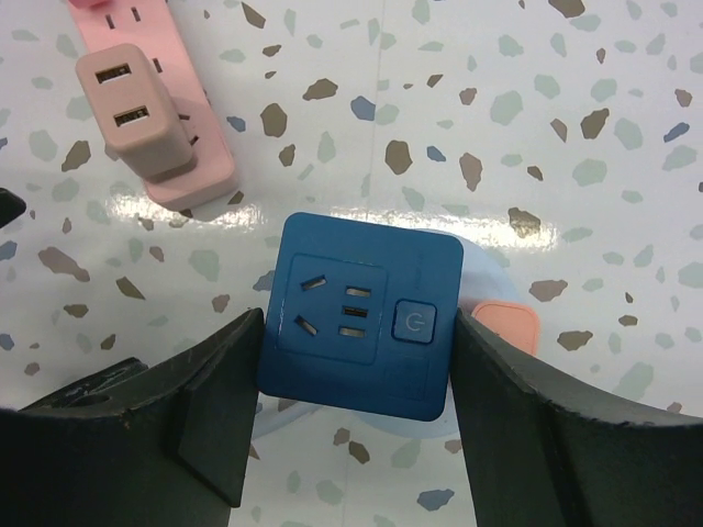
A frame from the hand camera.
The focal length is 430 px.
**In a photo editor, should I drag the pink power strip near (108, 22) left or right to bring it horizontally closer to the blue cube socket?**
right

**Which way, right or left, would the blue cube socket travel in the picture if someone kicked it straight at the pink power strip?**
left

